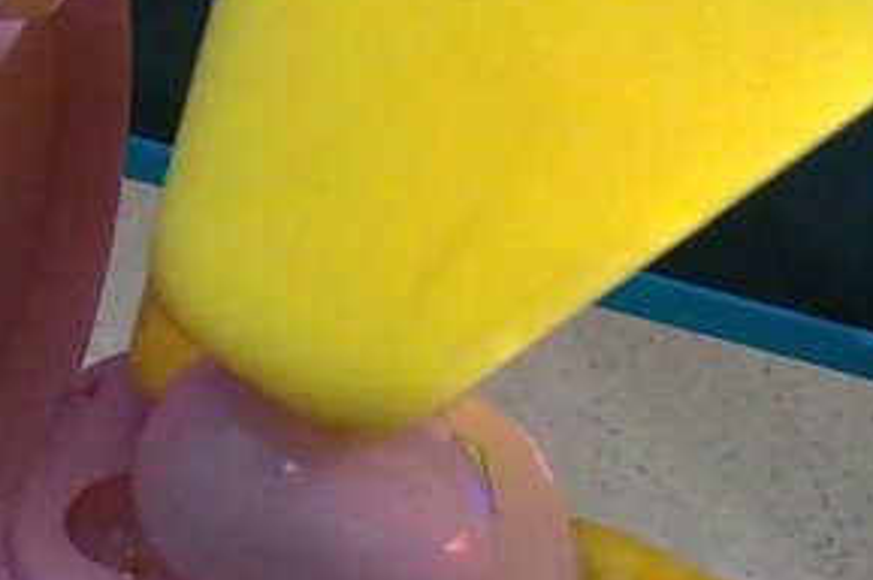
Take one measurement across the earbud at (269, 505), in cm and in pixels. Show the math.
True size ≈ 2.0 cm
Edge pixels: (134, 472), (492, 561)
Size in pixels = √((492 - 134)² + (561 - 472)²) = 369 px
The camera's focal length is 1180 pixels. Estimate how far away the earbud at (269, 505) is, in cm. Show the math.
Distance = focal length × true size / size in pixels = 1180 × 2.0 / 369 = 6.4 cm
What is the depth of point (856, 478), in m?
0.510
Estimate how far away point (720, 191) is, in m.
0.048
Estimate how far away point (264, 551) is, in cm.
6.0
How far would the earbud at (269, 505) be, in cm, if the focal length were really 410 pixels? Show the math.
Distance = focal length × true size / size in pixels = 410 × 2.0 / 369 = 2.2 cm
